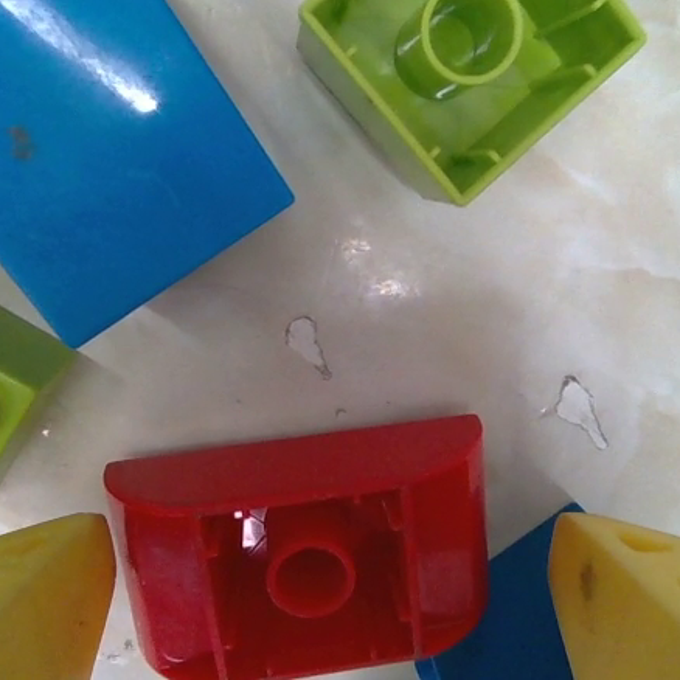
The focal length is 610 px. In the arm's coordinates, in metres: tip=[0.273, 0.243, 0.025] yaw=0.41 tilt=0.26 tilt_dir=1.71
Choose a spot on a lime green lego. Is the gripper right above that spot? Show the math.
Lime green lego: pixel (458, 44)
Where the gripper would land: (333, 544)
Offset right in the image ≈ 0.019 m
Offset up in the image ≈ 0.074 m
Image right, in the arm's axes = (cos(yaw), sin(yaw)) = (cos(0.41), sin(0.41)) = (0.917, 0.399)
Image up, in the arm's axes = (-sin(yaw), cos(yaw)) = (-0.399, 0.917)
Move = offset right × image right + offset up × image up = 0.019 × (0.917, 0.399) + 0.074 × (-0.399, 0.917) = (-0.012, 0.075) m
New position = tip + move = (0.273, 0.243) + (-0.012, 0.075) = (0.261, 0.318) m
Distance to move = √((-0.012)² + 0.075²) = 0.076 m
Lined up (within 0.02 m)? 0.076 ≥ 0.02, so no
